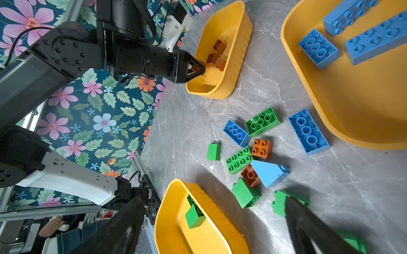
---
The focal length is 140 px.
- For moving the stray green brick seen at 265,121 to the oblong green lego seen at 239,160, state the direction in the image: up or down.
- down
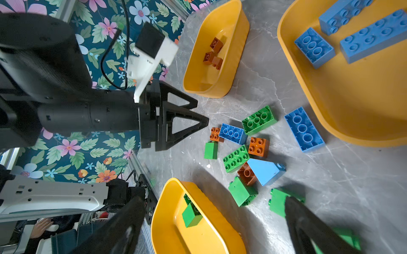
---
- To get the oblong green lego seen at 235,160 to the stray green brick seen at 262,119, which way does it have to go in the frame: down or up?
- up
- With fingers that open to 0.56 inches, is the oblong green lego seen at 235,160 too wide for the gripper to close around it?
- yes
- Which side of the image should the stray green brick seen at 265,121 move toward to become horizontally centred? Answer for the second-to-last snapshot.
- left
